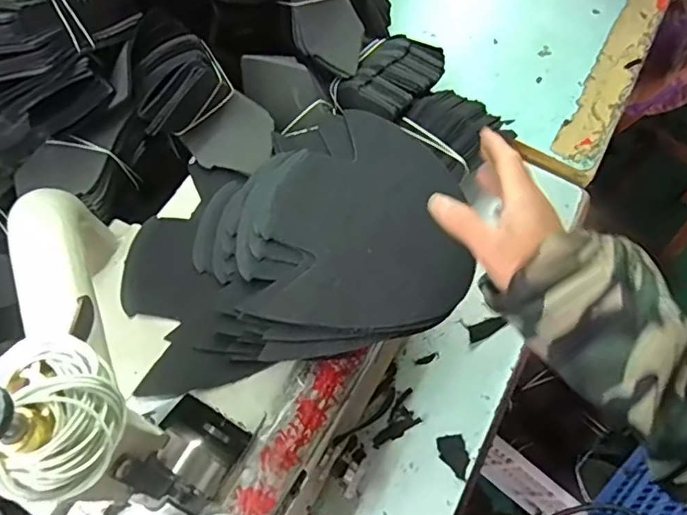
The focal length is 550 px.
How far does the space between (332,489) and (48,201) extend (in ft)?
1.178

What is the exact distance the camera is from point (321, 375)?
426mm

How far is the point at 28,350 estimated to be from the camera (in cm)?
24.3

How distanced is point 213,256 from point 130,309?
0.078 metres

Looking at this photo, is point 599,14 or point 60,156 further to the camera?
point 599,14

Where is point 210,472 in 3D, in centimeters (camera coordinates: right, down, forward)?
(-9.6, 15.4, 40.0)

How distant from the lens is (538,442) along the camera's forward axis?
3.509 feet

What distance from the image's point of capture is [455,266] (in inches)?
16.99

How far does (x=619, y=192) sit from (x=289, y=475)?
1.516 m

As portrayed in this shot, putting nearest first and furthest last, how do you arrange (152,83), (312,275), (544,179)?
(312,275) < (152,83) < (544,179)

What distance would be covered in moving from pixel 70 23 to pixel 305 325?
0.297 metres

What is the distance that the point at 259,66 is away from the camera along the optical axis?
0.527 m

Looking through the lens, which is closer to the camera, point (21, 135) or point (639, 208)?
point (21, 135)

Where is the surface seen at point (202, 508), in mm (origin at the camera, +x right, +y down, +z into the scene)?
(-98, 174, 388)

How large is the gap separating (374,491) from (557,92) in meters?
0.545

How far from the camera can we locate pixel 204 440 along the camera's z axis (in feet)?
1.353

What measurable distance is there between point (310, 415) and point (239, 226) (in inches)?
6.17

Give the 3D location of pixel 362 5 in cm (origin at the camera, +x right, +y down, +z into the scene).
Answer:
(2.3, -30.4, 64.5)

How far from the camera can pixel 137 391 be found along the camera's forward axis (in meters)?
0.413

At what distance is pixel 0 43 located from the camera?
0.394 m

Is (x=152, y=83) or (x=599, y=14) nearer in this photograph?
(x=152, y=83)

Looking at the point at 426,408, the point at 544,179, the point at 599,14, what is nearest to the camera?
the point at 426,408

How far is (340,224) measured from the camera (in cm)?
42.0
